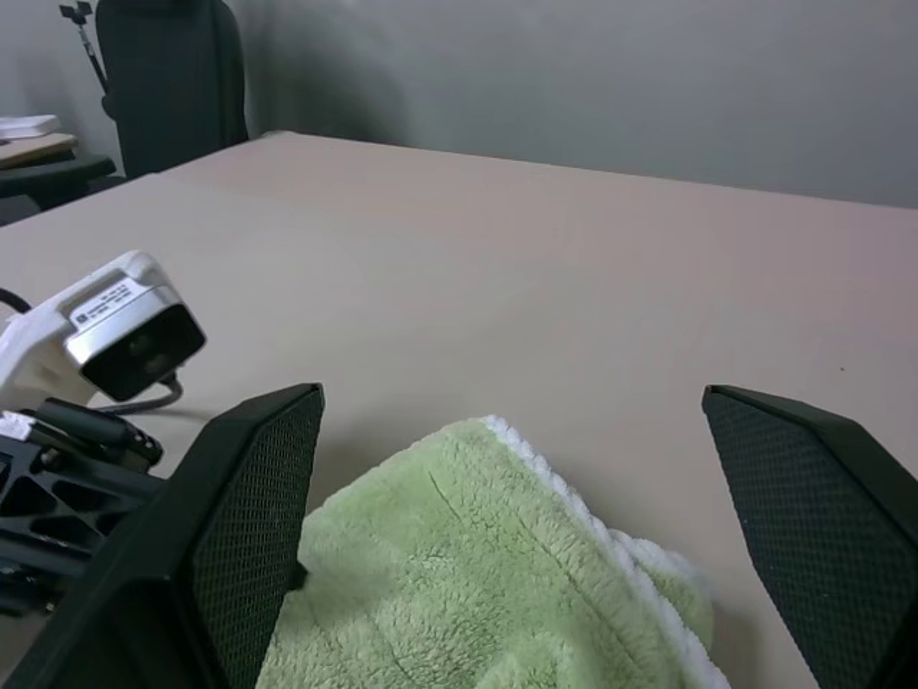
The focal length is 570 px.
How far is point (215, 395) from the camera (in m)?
0.29
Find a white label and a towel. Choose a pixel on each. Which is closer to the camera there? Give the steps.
White label: pixel (125, 290), depth ≈ 19.3 cm
Towel: pixel (461, 566), depth ≈ 16.5 cm
Compare the depths: 16.5 < 19.3
Closer to the camera: towel
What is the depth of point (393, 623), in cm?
15.4
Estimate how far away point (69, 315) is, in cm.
19.0
